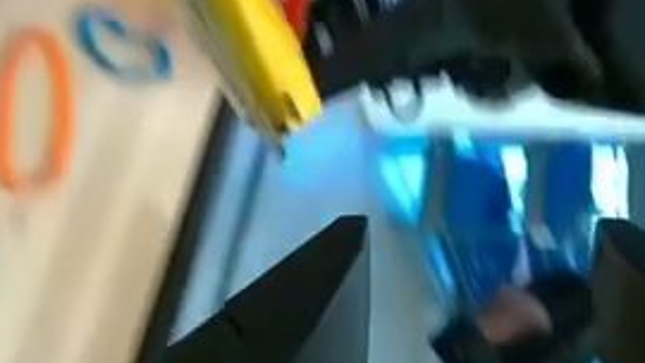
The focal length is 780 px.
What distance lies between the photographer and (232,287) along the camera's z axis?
519 millimetres

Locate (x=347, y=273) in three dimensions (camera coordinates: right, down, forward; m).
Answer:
(0.003, 0.010, 0.086)

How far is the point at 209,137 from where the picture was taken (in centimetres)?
47.4

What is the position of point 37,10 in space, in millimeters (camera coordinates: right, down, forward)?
(-116, -71, 325)

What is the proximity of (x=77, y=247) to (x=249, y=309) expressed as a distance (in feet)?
1.012

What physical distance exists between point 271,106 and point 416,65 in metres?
0.041

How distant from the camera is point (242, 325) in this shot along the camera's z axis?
74mm

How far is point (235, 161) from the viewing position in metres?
0.506

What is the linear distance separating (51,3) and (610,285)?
0.294 metres

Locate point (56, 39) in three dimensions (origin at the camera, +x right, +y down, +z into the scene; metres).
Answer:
(-0.112, -0.061, 0.338)

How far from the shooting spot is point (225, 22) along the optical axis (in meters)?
0.149

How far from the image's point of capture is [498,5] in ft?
0.581

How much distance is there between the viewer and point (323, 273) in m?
0.086

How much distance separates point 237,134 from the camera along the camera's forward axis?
506mm

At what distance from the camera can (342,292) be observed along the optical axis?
0.082 m

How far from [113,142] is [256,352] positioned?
1.086 feet

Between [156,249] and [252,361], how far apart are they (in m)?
0.375
